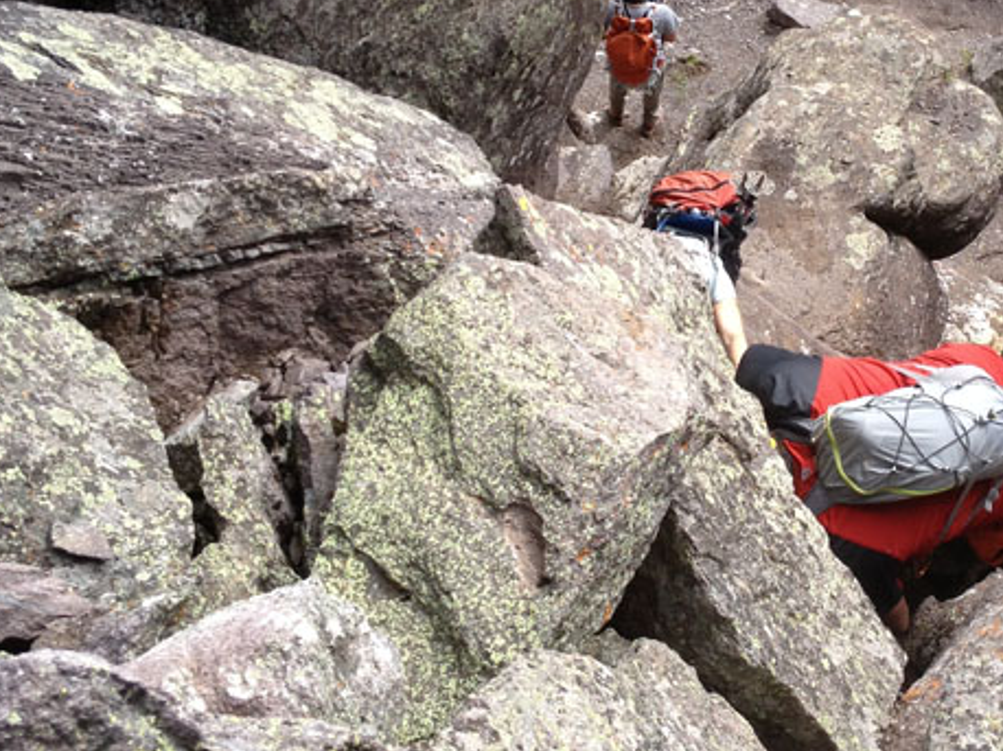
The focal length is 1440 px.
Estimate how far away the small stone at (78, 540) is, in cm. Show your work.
Opposite edges: (50, 535), (112, 547)
True span ≈ 25.6 cm
Apparent span = √((112 - 50)² + (547 - 535)²) = 63 px
Distance = focal length · true span / apparent span = 1440 · 25.6 / 63 = 585.1 cm
